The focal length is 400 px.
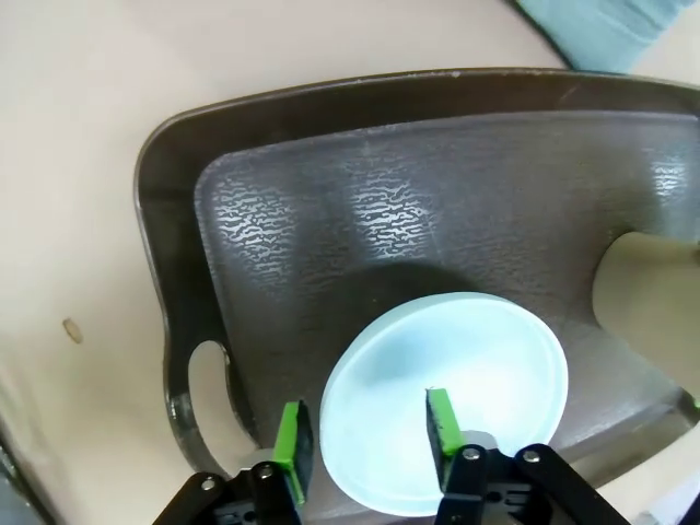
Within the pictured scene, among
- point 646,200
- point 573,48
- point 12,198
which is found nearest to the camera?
point 12,198

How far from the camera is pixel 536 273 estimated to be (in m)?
0.214

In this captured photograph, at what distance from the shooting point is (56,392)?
0.180 metres

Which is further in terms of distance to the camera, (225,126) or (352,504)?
(352,504)

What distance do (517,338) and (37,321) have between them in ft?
0.790

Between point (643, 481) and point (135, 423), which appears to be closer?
point (135, 423)

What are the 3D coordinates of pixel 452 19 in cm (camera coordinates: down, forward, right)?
(-13.2, 17.4, 5.6)

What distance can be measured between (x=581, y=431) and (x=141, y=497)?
32.9 cm

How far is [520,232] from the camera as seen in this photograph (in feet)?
0.673

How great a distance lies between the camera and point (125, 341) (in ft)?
0.599

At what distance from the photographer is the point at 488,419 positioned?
0.167 metres

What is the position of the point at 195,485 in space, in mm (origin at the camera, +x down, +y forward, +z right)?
(59, 93, -41)

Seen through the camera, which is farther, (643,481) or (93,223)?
(643,481)

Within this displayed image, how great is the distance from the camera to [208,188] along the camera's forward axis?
17.0 cm

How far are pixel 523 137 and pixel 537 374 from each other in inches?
4.87

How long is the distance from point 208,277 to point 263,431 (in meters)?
0.093

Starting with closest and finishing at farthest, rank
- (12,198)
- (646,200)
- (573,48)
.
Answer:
(12,198) < (573,48) < (646,200)

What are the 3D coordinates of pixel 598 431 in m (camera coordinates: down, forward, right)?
(0.137, 0.269, 0.216)

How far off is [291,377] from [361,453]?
0.057 m

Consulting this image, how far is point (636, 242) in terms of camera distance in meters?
0.199

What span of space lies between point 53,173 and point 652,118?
36.6cm

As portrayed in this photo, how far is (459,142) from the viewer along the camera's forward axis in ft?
0.612

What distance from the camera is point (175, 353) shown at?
0.178 metres
